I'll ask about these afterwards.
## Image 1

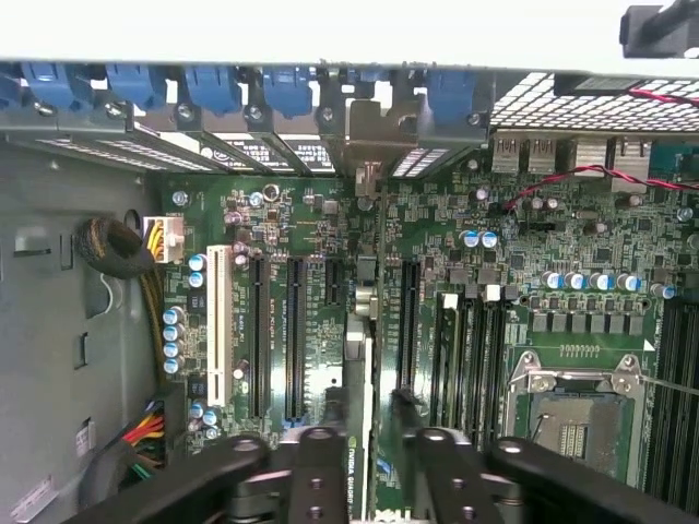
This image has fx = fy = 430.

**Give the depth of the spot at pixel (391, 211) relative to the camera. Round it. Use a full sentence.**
The estimated depth of the spot at pixel (391, 211) from the camera is 9 inches.

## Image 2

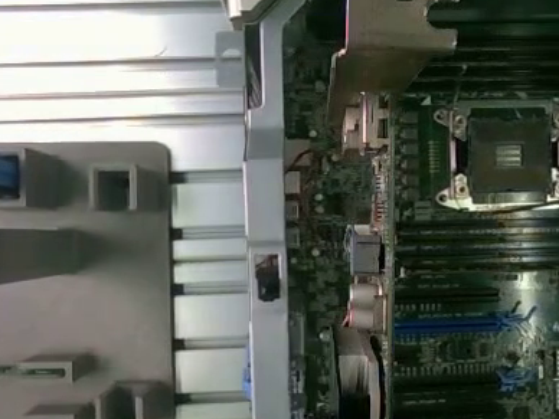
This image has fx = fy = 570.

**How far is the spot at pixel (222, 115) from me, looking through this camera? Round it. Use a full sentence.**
The spot at pixel (222, 115) lies at roughly 16 inches from the camera.

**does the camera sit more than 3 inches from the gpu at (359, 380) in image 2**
yes

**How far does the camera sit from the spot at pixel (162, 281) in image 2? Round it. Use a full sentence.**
The distance from the camera to the spot at pixel (162, 281) in image 2 is 16 inches.

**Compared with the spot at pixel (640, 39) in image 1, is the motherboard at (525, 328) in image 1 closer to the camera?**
no

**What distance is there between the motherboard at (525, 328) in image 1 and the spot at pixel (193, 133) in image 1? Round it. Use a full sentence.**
The motherboard at (525, 328) in image 1 and the spot at pixel (193, 133) in image 1 sit about 8 inches from each other.

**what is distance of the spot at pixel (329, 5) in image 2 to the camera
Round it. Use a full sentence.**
The camera sees the spot at pixel (329, 5) in image 2 at a depth of 14 inches.

